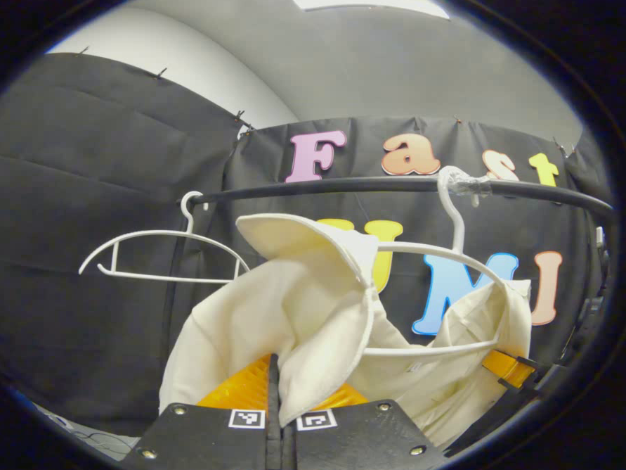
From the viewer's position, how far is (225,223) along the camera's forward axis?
100.4cm

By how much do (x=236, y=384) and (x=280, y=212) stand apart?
901 mm

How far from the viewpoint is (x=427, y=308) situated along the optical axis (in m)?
0.650

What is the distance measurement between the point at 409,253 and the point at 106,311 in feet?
3.935

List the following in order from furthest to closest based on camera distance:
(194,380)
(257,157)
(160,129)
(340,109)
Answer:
(340,109), (257,157), (160,129), (194,380)

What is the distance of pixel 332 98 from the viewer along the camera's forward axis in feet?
6.284

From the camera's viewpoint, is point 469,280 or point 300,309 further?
point 469,280

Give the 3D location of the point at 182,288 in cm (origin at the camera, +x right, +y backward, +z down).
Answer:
(-59.3, -87.7, 28.1)

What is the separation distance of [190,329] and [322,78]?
232.5cm

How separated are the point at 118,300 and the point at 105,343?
241mm

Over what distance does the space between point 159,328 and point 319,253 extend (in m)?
1.030

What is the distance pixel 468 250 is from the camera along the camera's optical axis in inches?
25.61

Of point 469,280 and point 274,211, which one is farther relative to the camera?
point 274,211

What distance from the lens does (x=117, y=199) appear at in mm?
642

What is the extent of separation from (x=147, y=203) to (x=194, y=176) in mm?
297

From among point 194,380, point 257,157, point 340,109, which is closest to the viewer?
point 194,380

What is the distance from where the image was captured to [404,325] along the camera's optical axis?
2.186 feet

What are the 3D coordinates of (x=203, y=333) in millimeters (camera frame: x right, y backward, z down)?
(-69, -119, 73)

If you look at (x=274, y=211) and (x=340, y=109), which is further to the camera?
(x=340, y=109)

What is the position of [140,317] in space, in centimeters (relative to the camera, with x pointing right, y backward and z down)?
(-72.7, -69.3, 40.7)

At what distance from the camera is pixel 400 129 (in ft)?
2.831

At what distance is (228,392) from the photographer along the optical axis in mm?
79

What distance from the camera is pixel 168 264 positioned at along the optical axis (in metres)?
0.854
